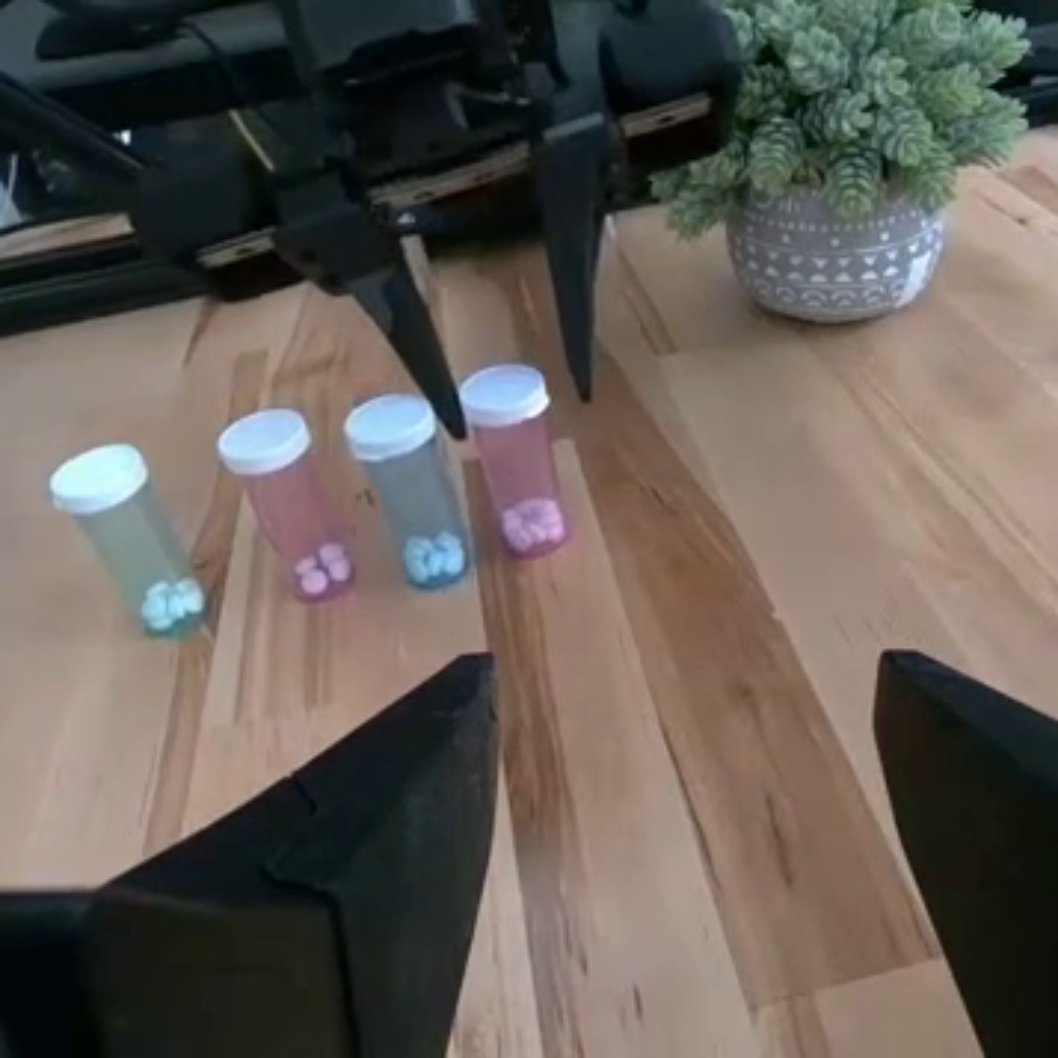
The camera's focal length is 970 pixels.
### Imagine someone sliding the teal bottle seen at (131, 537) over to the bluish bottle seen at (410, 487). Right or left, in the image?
Right.

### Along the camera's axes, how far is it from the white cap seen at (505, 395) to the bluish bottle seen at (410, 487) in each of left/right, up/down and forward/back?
1.1 inches to the left / 1.1 inches down / 0.0 inches forward.

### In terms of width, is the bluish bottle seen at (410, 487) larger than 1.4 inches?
No.

